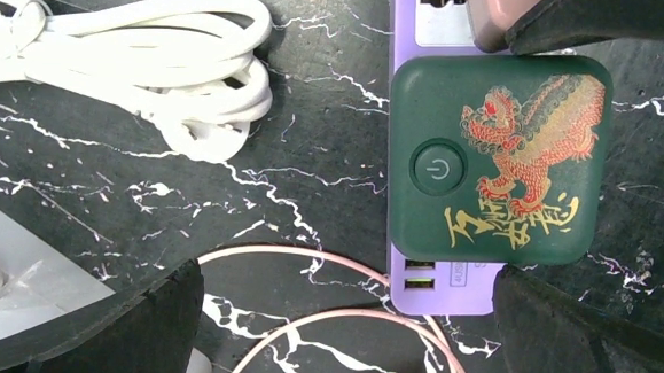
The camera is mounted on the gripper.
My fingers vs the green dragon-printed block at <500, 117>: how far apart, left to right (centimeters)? 4.0 to the right
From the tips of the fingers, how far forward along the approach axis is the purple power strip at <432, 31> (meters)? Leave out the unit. 0.080
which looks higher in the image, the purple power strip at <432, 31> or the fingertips the purple power strip at <432, 31>
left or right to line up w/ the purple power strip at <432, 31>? right
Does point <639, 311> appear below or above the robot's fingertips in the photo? below
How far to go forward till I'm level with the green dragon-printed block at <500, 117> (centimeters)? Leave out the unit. 1.8
